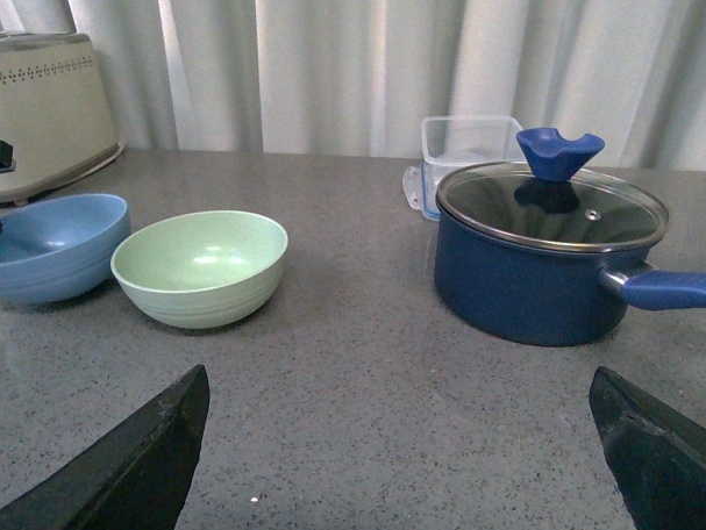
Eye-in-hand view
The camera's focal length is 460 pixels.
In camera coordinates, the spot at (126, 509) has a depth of 6.9 cm.
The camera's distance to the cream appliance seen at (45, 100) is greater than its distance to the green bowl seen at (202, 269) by 18.5 cm.
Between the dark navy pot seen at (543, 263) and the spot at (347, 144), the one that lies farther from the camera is the spot at (347, 144).
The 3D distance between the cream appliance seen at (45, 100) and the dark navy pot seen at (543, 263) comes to 64.7 cm.
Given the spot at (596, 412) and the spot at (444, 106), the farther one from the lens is the spot at (444, 106).
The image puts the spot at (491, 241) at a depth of 31.8 cm.
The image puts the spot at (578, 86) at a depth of 67.2 cm.
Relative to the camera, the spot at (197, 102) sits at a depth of 75.5 cm.
